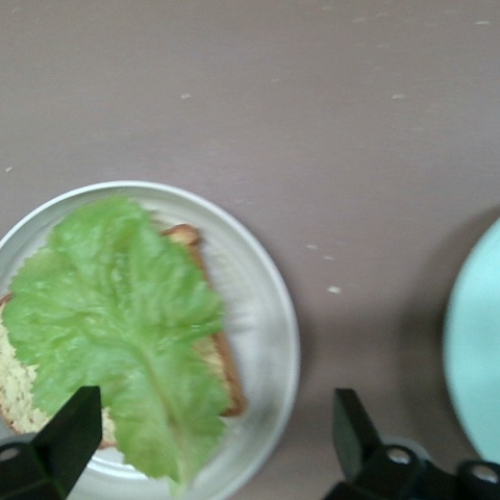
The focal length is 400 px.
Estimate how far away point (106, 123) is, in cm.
27.0
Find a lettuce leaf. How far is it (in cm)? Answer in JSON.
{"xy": [110, 306], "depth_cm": 22.6}
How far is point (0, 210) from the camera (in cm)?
27.4
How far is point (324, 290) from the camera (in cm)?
25.5
